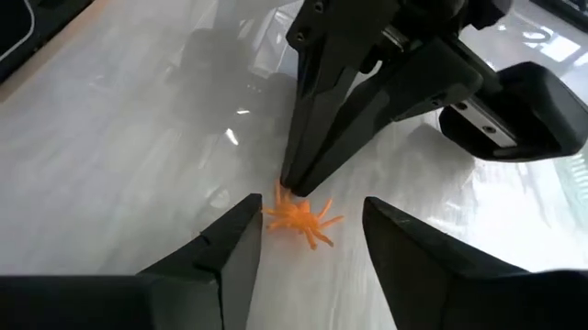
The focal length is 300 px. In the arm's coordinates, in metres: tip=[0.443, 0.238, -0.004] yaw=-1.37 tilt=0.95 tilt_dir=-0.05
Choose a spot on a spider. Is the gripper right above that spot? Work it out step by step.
Spider: at (292, 214)
Spot straight below the gripper: (302, 231)
Error right in the image ≈ -0.005 m
Error up in the image ≈ 0.007 m
Image right, in the arm's axes = (cos(yaw), sin(yaw)) = (cos(-1.37), sin(-1.37)) = (0.199, -0.980)
Image up, in the arm's axes = (-sin(yaw), cos(yaw)) = (0.980, 0.199)
Move = error right · image right + error up · image up = -0.005 · (0.199, -0.980) + 0.007 · (0.980, 0.199) = (0.006, 0.006) m
New position = tip + move = (0.443, 0.238) + (0.006, 0.006) = (0.449, 0.244) m
Distance to move = √(0.006² + 0.006²) = 0.008 m
Lined up (within 0.02 m)? 0.008 < 0.02, so yes
